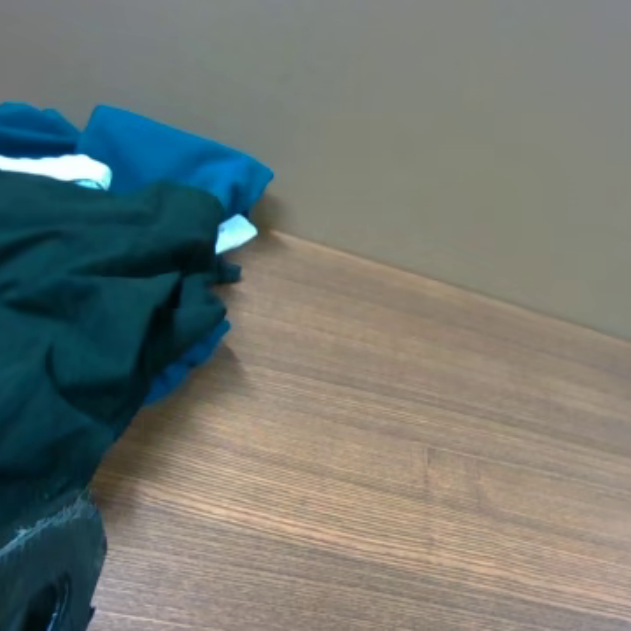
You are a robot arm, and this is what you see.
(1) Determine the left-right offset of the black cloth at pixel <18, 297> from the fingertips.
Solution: left by 19.3 centimeters
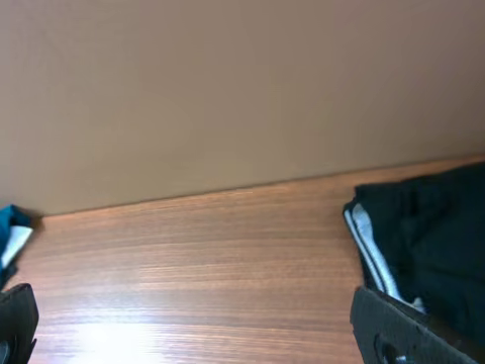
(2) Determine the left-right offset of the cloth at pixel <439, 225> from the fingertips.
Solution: right by 28.9 centimeters
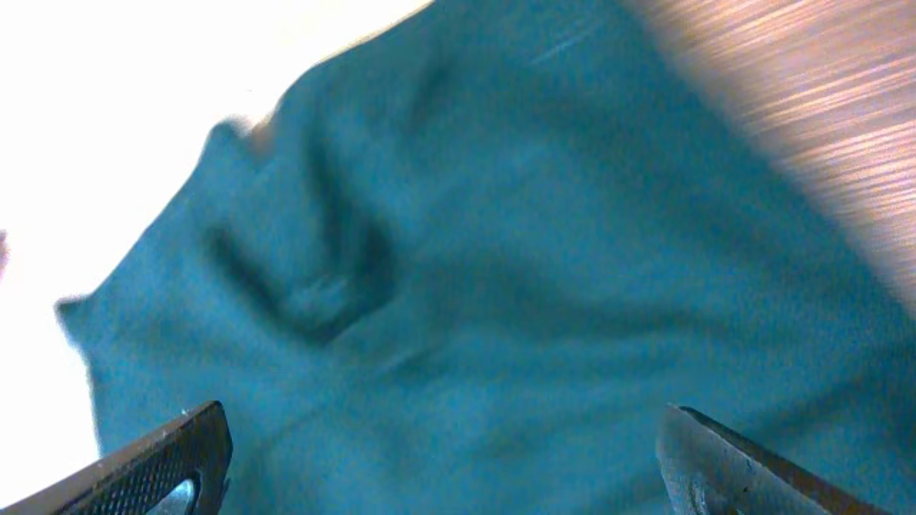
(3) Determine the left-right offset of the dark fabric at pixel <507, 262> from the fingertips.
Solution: right by 2.9 centimeters
